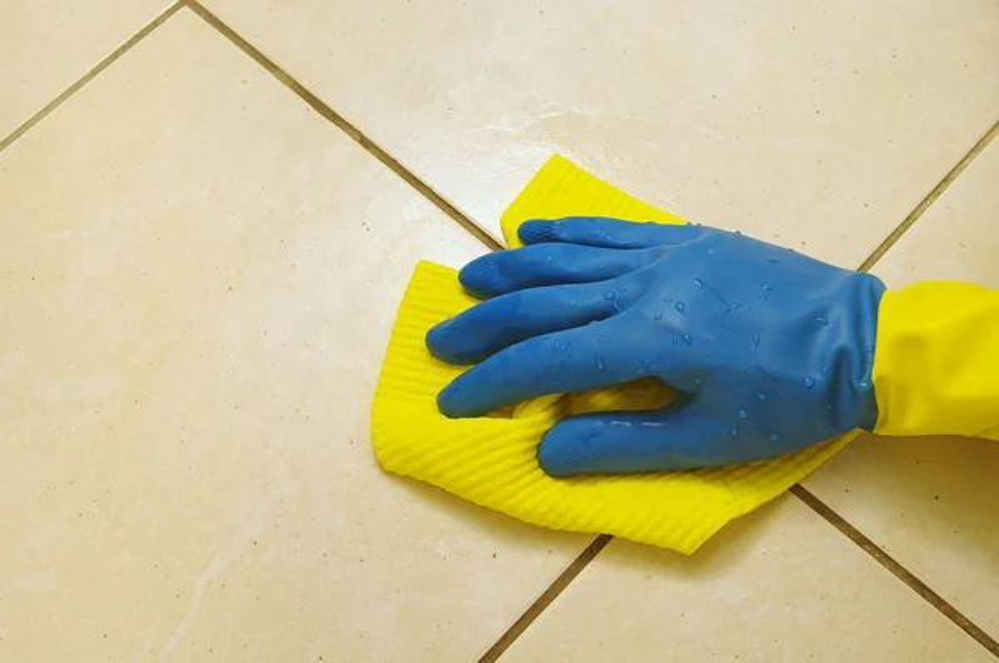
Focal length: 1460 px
Question: Could you tell me whether the yellow sponge cloth would fit into a gap 3.5 in wide?
A) Yes
B) No
Answer: B)

Question: distance camera the yellow sponge cloth
A) 15 in
B) 9 in
C) 24 in
Answer: C)

Question: I'm about to grab the blue rubber glove. How wide is it?
A) 8 in
B) 2 in
C) 18 in
D) 4 in
Answer: D)

Question: distance camera the blue rubber glove
A) 6 in
B) 12 in
C) 23 in
Answer: C)

Question: How far does the blue rubber glove at (670, 330) sit from the yellow sponge cloth at (521, 427)?
A) 2 in
B) 3 in
C) 6 in
D) 10 in
Answer: B)

